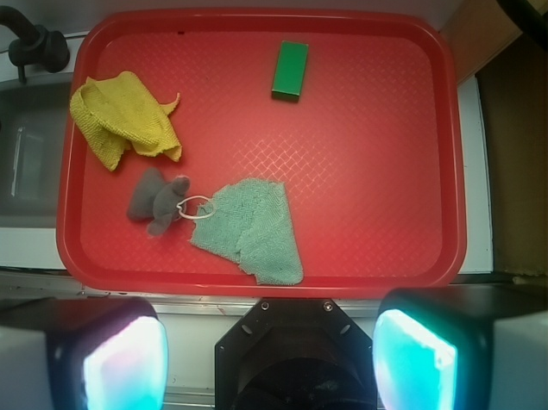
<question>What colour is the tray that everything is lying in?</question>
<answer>The tray is red.</answer>
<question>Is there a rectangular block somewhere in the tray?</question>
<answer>Yes, there is a rectangular block in the tray.</answer>
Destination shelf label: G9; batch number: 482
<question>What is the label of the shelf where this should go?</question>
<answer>It should go to the shelf labelled G9.</answer>
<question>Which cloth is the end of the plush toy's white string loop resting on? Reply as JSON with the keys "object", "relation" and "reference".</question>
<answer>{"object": "white string loop", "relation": "on", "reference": "teal cloth"}</answer>
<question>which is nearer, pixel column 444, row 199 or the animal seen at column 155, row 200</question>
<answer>animal seen at column 155, row 200</answer>
